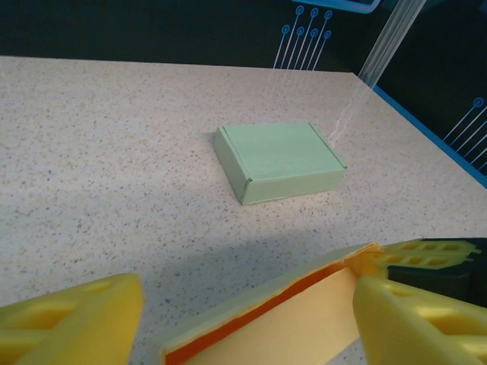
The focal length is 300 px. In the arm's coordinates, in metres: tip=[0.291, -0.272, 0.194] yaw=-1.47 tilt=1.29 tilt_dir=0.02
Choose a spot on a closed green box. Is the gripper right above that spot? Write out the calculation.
Closed green box: at (278, 160)
Spot straight below the gripper: (205, 361)
Gap right in the picture: about 0.075 m
Gap up in the picture: about 0.248 m
Picture right, in the arm's axes = (cos(yaw), sin(yaw)) = (cos(-1.47), sin(-1.47)) = (0.101, -0.995)
Picture up, in the arm's axes = (-sin(yaw), cos(yaw)) = (0.995, 0.101)
Move = gap right * picture right + gap up * picture up = 0.075 * (0.101, -0.995) + 0.248 * (0.995, 0.101) = (0.254, -0.050) m
New position = tip + move = (0.291, -0.272) + (0.254, -0.050) = (0.545, -0.322) m
Distance to move = sqrt(0.254^2 + (-0.050)^2) = 0.259 m
Lined up (within 0.02 m)? 0.259 >= 0.02, so no
